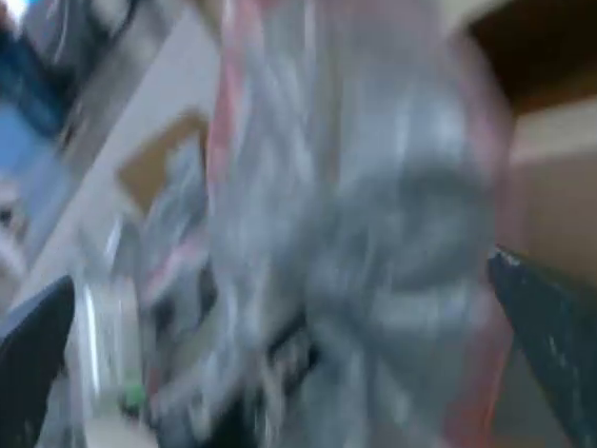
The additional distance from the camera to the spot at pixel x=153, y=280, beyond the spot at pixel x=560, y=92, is 415 mm.
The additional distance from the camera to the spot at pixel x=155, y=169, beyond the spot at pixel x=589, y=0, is 438 mm.
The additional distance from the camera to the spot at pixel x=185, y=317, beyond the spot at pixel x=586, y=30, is 375 mm.
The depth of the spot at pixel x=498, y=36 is 769 mm.
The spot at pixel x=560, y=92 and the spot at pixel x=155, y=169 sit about 802 mm from each other.
